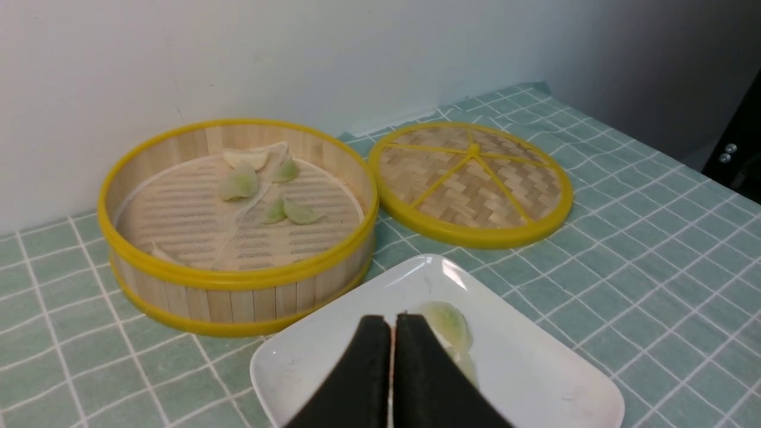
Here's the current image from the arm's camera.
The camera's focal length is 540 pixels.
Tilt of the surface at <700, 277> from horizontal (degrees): 0
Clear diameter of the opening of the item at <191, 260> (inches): 10.0
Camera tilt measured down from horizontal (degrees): 38
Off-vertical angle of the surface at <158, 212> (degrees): 89
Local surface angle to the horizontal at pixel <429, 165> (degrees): 11
